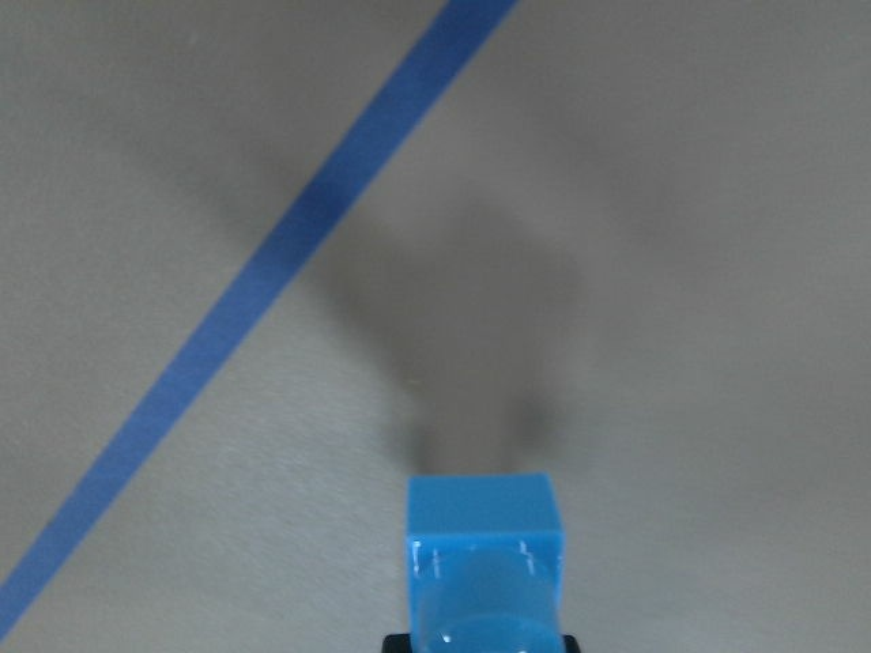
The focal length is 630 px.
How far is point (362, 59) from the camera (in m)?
0.125
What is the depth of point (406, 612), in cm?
19.8
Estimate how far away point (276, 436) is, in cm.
16.5
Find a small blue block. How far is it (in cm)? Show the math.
Location: (485, 538)
Opposite edges: (408, 563), (561, 563)
Size in the image = 561 - 408 = 153 px
True size ≈ 3.3 cm
Distance from the camera = focal length * true size / size in the image = 630 * 3.3 / 153 = 13.6 cm
